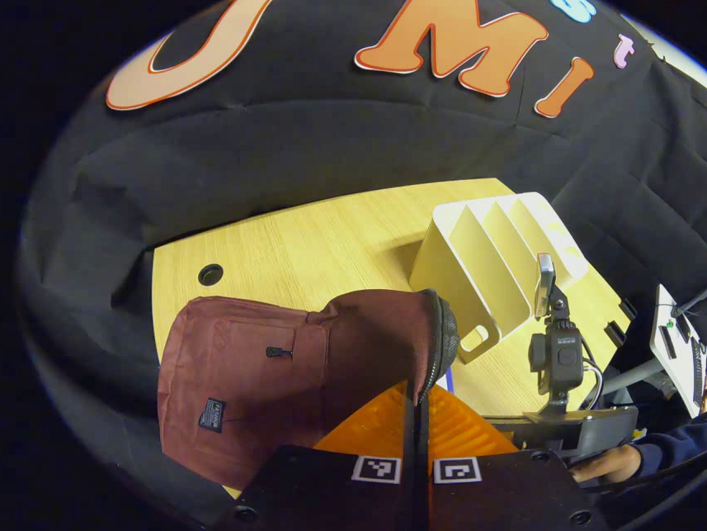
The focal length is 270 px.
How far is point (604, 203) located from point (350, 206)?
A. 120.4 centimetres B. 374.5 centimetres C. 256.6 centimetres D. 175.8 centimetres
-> A. 120.4 centimetres
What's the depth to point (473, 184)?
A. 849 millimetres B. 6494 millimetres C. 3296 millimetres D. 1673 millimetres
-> A. 849 millimetres
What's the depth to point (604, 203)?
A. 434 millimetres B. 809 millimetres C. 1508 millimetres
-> B. 809 millimetres
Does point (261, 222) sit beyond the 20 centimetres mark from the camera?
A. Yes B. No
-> A. Yes
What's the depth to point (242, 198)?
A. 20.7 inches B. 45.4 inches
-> A. 20.7 inches
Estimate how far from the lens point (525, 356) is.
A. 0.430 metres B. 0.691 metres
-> A. 0.430 metres
